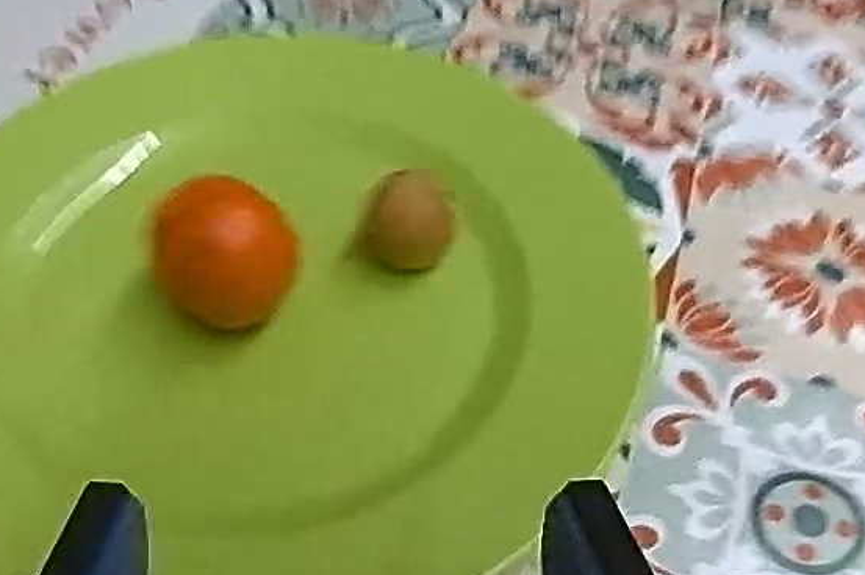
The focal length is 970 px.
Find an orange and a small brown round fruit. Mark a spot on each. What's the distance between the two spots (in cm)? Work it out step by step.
Orange: pixel (221, 244), depth ≈ 24.2 cm
Small brown round fruit: pixel (412, 208), depth ≈ 26.5 cm
Difference in the image plane ≈ 5.1 cm
Depth difference = 26.5 - 24.2 = 2.3 cm
Total distance = sqrt(difference in the image plane^2 + depth difference^2) = sqrt(5.1^2 + 2.3^2) = 5.6 cm
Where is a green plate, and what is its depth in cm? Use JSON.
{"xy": [333, 469], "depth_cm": 23.1}
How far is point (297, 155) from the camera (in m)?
0.310
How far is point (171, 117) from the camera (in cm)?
31.5
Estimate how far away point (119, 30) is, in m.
0.383
